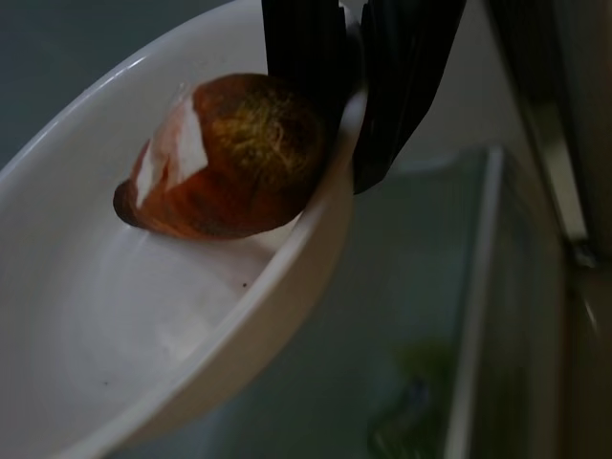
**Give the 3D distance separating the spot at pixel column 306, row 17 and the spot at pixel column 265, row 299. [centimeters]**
4.9 cm.

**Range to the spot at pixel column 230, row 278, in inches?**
4.9 in.

